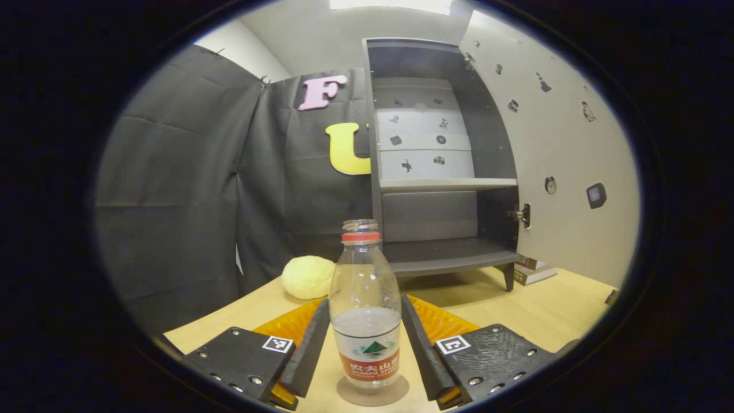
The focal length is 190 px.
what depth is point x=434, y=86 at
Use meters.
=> Close to 0.582 meters.
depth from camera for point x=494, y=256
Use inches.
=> Approximately 13.1 inches.
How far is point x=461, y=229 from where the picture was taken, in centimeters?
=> Maybe 56.9 centimeters.
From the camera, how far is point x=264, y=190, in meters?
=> I'd estimate 0.739 meters.
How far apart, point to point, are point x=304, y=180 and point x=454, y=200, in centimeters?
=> approx 59.4 centimeters
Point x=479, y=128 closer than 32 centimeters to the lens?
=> no
